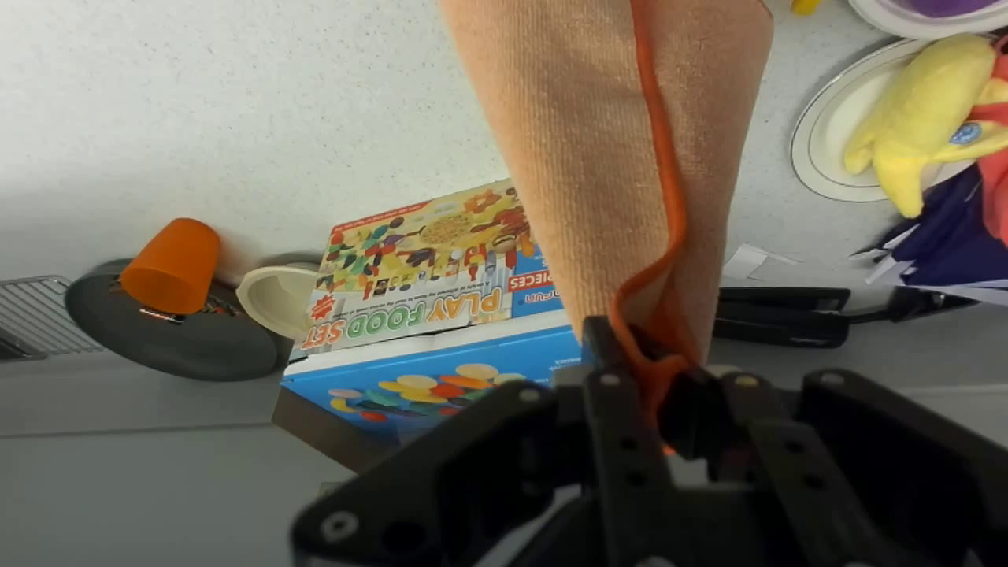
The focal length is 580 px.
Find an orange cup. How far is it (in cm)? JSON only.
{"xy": [166, 278], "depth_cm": 58.7}
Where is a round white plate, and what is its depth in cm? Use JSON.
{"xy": [841, 103], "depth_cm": 43.5}
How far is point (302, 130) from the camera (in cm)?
50.7
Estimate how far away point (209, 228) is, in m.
0.621
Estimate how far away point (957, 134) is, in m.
0.391
